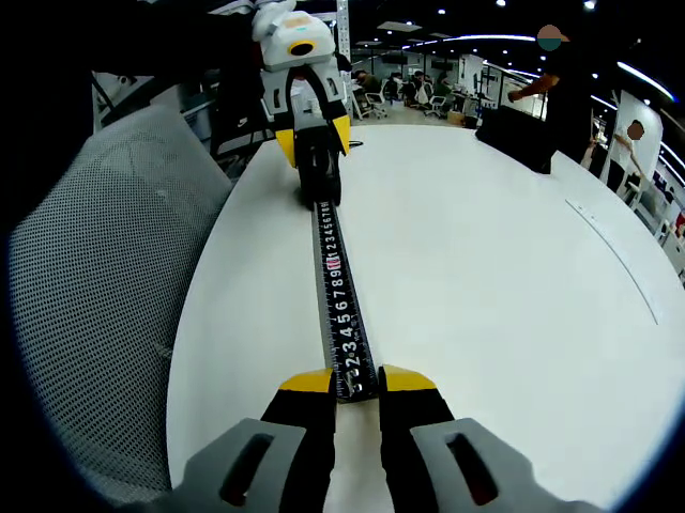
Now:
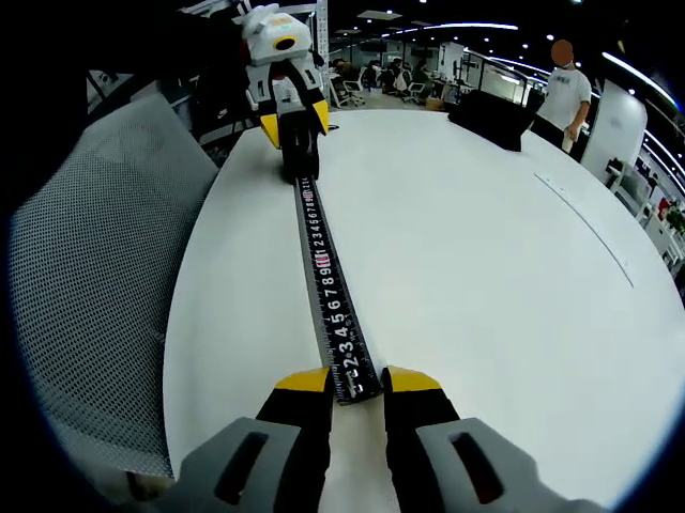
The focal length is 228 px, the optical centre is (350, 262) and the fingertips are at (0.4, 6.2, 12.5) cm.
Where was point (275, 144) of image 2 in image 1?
[291, 163]
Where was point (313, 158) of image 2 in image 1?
[333, 181]
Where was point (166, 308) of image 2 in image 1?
[174, 324]
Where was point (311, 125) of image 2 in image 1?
[331, 144]
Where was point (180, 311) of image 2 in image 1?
[188, 325]
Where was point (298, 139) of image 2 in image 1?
[315, 159]
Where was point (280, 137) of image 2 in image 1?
[297, 156]
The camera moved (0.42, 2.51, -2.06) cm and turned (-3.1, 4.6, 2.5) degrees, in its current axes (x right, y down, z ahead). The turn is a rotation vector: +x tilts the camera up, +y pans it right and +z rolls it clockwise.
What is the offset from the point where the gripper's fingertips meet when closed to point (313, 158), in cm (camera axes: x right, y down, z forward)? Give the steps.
Same point in image 1: (333, 181)
Lens distortion: small
Corrected for the turn = (333, 181) rotated by (3.1, -4.6, -2.5) degrees = (310, 167)
Disparity in y = 167 - 158 = 9 px, too small to triangulate
Estimated depth ≈ 25.2 cm
Right of the camera ≈ -4.6 cm
Down from the camera ≈ -12.5 cm
Offset = (right, down, depth) - fingertips = (-4.6, -12.5, 25.2) - (0.4, 6.2, 12.5) = (-5.0, -18.7, 12.7) cm
Between the fingers? no
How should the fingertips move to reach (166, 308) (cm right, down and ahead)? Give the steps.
Same point in image 1: (174, 324)
Lens distortion: too large to triangulate
Estimated depth ≈ 17.1 cm
Right of the camera ≈ -18.7 cm
Down from the camera ≈ 4.7 cm
Offset = (right, down, depth) - fingertips = (-18.7, 4.7, 17.1) - (0.4, 6.2, 12.5) = (-19.1, -1.5, 4.6) cm
Between the fingers? no
